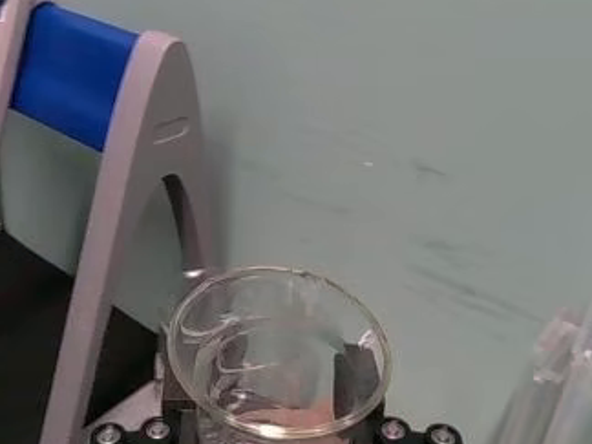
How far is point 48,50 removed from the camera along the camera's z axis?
0.41 metres

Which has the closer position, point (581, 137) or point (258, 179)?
point (581, 137)

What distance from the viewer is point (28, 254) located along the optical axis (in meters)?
0.65

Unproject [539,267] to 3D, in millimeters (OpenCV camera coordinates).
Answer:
(125, 23, 386)

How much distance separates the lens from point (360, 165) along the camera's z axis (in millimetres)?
427

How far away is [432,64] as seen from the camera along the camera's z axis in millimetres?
380

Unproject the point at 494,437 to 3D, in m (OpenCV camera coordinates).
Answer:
(0.113, 0.122, 0.436)

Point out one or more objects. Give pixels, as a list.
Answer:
- glass (276, 386)

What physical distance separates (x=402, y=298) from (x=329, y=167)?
0.09 meters

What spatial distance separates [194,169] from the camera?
42.4cm

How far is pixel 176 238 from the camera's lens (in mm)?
543

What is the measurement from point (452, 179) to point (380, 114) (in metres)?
0.05

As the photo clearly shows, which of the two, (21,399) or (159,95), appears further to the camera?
(21,399)

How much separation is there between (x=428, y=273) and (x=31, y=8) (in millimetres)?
280

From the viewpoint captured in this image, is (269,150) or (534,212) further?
(269,150)

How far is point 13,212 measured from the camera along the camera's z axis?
667mm

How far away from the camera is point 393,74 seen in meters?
0.39

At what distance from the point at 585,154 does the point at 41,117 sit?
0.30 m
